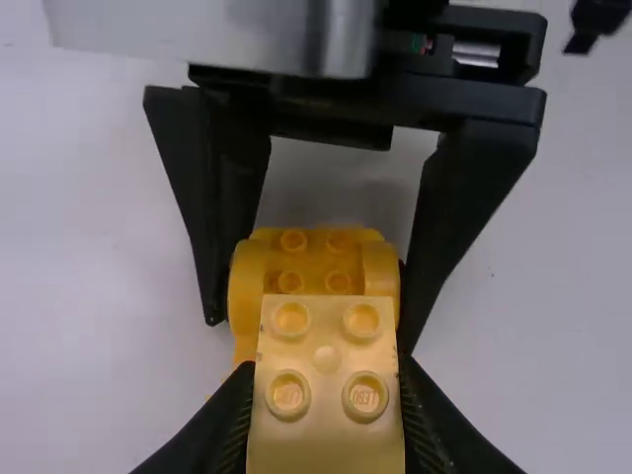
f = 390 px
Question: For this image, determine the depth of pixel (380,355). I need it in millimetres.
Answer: 88

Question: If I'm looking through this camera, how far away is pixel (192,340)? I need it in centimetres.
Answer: 15.0

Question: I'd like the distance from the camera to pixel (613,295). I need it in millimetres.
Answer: 159

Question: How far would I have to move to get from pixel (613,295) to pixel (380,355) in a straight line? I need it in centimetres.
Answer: 12.9

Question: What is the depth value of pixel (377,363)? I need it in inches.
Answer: 3.4

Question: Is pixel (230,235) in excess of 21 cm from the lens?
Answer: No.

